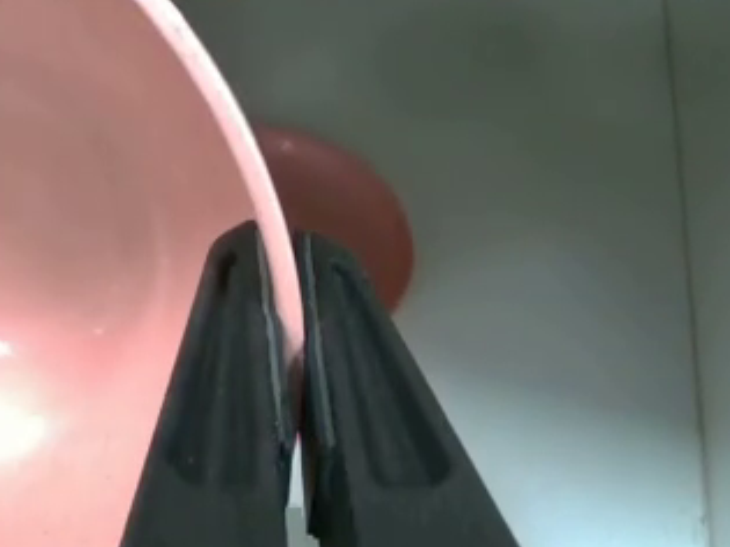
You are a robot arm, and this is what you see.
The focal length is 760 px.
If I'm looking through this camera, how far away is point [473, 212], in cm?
46
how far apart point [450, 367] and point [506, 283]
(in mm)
68
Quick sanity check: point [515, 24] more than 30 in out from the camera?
no
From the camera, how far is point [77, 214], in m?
0.15
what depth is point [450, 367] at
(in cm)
38
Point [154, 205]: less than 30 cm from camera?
yes
